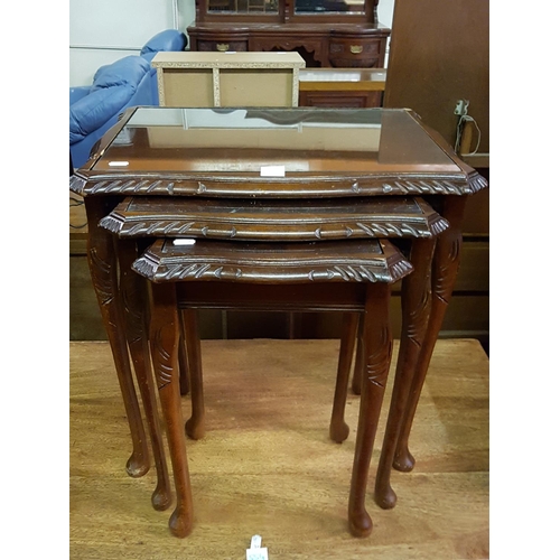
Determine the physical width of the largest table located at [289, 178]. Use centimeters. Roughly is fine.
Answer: approximately 56 centimeters
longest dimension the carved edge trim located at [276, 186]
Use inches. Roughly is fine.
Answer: approximately 20 inches
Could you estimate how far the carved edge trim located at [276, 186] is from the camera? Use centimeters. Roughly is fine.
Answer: approximately 106 centimeters
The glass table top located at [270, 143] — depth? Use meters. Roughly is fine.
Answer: approximately 1.18 meters
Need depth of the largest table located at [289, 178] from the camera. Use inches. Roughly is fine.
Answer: approximately 42 inches
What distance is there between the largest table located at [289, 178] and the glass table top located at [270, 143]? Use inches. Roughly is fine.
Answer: approximately 5 inches
